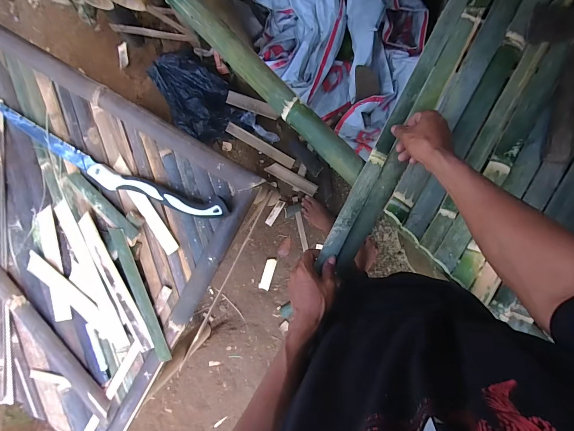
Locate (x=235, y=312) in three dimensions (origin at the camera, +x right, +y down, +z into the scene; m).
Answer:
(-0.232, 0.438, 1.394)

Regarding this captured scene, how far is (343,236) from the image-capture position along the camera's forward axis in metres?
0.555

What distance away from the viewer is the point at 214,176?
2.273 feet

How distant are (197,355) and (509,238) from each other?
137.5cm

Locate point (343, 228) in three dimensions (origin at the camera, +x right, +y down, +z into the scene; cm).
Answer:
(10.2, 2.3, 55.4)

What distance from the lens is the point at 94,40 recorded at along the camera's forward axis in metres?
1.408

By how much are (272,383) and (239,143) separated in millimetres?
1068

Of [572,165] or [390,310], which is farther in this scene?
[572,165]

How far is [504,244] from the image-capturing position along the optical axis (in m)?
0.330

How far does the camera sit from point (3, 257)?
0.729 meters

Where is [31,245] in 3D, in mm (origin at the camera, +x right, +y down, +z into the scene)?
(-600, 71, 724)

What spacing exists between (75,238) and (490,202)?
790mm

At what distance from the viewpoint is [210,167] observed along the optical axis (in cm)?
68.7

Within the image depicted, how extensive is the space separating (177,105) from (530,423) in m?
1.331

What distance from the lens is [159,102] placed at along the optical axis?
138.3 centimetres

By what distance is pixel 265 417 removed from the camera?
382mm

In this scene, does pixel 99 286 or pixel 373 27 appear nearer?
pixel 99 286

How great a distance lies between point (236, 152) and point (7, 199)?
0.789 meters

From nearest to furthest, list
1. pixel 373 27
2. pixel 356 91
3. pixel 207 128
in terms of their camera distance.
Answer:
pixel 373 27 → pixel 356 91 → pixel 207 128

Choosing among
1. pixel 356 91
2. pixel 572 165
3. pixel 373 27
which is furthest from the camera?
pixel 356 91

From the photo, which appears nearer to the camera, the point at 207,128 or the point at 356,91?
the point at 356,91

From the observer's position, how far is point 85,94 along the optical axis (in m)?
0.695

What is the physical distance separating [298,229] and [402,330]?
969 millimetres
